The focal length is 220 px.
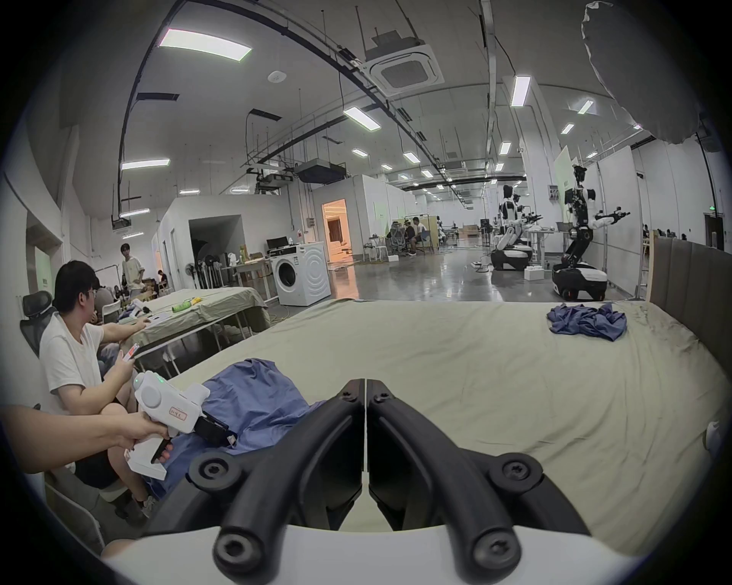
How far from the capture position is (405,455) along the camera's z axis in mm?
63

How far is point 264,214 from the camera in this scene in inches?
274.30

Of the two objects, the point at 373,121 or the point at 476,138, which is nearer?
the point at 373,121

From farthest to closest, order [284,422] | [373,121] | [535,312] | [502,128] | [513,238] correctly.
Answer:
[502,128] → [373,121] → [513,238] → [535,312] → [284,422]

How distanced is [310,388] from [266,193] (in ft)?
28.355

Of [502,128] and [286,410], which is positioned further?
[502,128]

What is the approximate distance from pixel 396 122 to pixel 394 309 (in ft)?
17.756

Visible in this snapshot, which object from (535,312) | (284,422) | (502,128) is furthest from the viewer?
(502,128)

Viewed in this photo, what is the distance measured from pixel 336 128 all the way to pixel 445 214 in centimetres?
501.5

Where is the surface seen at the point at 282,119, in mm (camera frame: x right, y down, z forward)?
(-2714, -5694, 5249)

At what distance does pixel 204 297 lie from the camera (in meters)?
1.485

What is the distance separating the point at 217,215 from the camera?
5.529 m

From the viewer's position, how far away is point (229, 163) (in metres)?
6.104

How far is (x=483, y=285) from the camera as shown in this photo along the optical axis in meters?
2.877

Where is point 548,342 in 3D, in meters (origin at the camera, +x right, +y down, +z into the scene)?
(0.557, 0.150, 0.496)

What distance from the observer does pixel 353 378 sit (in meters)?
0.531

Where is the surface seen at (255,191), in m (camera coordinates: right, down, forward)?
(-4.133, -3.825, 6.873)

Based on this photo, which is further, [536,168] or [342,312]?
[536,168]

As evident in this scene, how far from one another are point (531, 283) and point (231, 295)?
3595 millimetres

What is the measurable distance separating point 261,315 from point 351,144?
7835 mm

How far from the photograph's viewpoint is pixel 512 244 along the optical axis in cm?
359.0

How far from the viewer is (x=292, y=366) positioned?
613 millimetres

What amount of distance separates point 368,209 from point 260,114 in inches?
192.27
